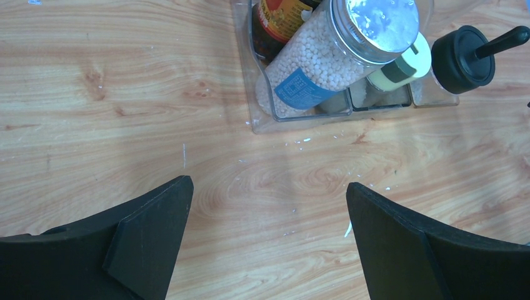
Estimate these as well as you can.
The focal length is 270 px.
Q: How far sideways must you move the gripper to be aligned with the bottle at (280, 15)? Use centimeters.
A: 0.7 cm right
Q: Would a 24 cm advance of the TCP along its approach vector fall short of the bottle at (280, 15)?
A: no
